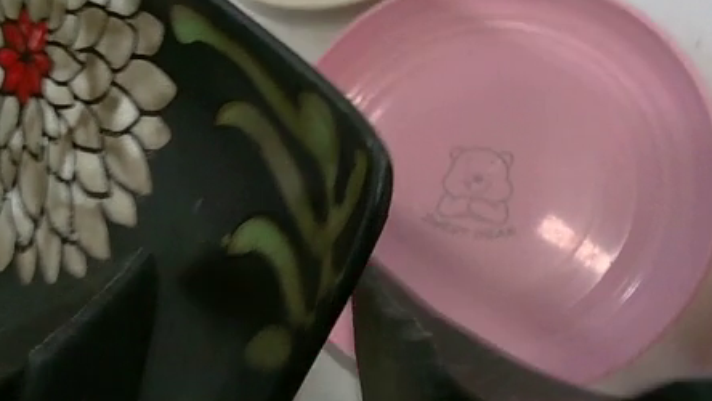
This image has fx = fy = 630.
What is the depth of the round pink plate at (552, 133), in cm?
28.5
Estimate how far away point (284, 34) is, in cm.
36.7
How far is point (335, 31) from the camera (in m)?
0.352
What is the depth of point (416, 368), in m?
0.081
